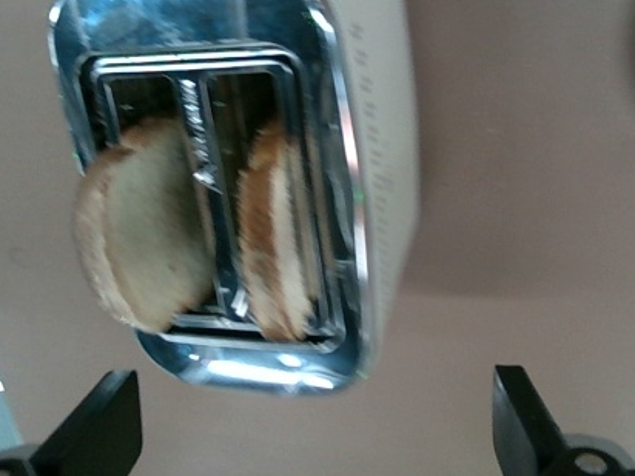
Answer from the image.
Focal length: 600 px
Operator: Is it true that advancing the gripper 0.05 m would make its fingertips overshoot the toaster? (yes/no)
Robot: No.
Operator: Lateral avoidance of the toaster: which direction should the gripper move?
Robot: right
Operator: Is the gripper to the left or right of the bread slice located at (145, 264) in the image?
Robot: right
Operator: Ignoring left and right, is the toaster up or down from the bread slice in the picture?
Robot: up
